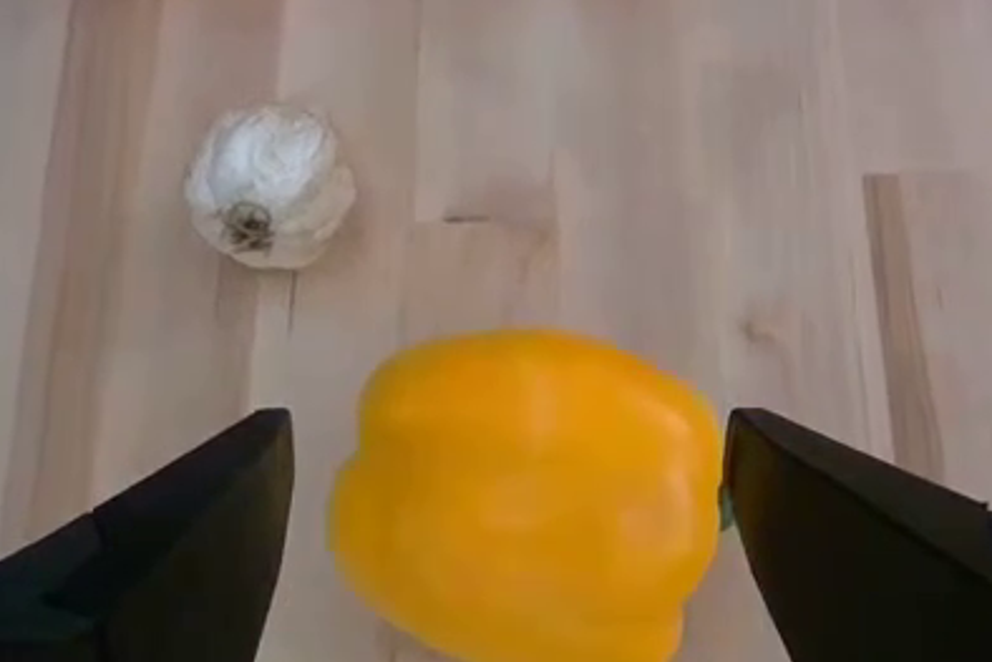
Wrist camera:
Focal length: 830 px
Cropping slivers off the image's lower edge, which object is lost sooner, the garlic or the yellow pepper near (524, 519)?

the yellow pepper

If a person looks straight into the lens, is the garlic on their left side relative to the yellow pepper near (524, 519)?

no

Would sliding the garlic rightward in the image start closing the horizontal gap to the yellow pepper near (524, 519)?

yes

